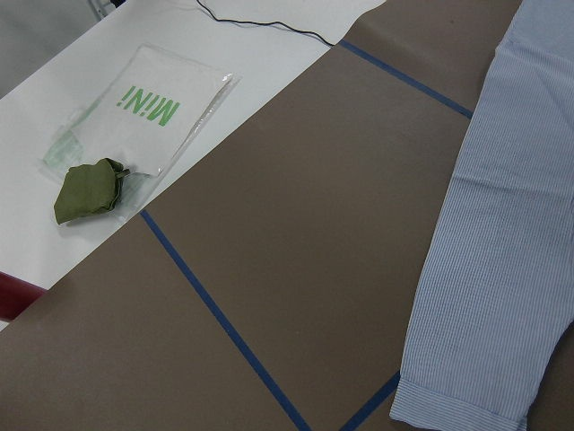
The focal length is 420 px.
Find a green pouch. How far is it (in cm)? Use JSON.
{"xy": [91, 190], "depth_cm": 73.7}
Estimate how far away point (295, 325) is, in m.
0.471
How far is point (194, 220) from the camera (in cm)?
57.3
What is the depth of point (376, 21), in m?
0.647
